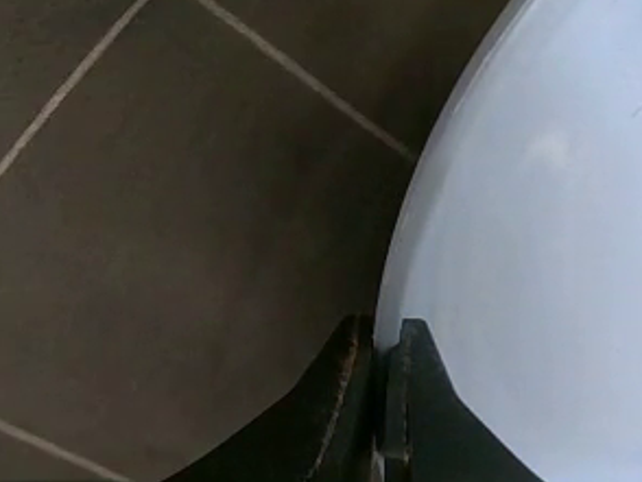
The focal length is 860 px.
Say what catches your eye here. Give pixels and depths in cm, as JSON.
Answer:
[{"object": "cloth", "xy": [31, 38], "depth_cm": 14.5}]

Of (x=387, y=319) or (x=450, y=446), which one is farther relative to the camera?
(x=387, y=319)

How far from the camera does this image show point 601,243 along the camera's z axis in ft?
0.567

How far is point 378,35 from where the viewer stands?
154mm

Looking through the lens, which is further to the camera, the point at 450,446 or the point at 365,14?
the point at 365,14

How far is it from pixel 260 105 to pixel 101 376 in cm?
6.2

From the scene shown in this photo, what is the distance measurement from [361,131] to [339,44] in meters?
0.017

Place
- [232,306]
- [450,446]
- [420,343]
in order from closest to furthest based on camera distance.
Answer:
[450,446]
[420,343]
[232,306]

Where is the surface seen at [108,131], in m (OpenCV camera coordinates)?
(-0.037, -0.019, 0.153)

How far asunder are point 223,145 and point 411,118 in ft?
0.116

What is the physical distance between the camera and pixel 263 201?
16.3cm

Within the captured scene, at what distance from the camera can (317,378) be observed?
0.112 meters

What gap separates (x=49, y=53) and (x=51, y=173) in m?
0.021

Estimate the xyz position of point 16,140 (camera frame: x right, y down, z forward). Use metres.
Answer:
(-0.051, -0.017, 0.151)

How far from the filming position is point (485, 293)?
17.2 centimetres

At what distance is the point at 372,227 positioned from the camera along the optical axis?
0.556 ft

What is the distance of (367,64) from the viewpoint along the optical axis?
0.156 m

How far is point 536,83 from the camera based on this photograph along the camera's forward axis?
153 mm
